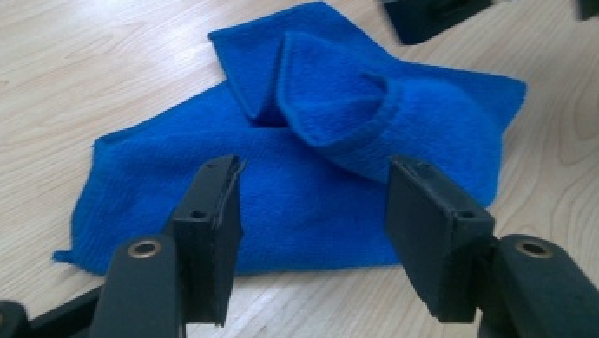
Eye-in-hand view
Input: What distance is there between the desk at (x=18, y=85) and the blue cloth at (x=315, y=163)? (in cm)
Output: 19.1 centimetres
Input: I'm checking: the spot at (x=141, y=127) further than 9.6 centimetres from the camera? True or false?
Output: True
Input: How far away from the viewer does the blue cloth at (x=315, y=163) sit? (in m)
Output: 0.191 metres
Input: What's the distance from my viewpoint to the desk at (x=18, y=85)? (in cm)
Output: 22.0 centimetres
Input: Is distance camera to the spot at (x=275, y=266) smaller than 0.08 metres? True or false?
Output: False
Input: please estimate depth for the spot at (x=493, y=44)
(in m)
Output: 0.290 metres
